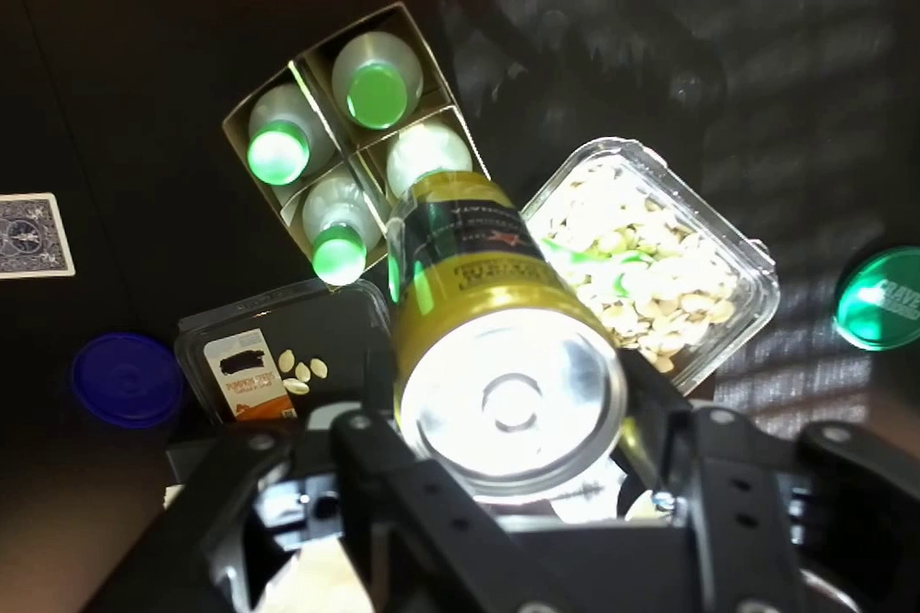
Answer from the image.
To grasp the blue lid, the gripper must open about 9.2cm.
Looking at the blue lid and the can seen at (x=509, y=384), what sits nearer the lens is the can.
